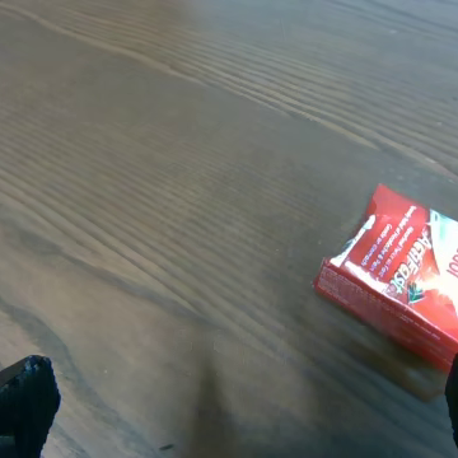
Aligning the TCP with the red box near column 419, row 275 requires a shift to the right.
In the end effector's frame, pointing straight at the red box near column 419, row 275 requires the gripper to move down.
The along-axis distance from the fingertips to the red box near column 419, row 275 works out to 10.2 centimeters.
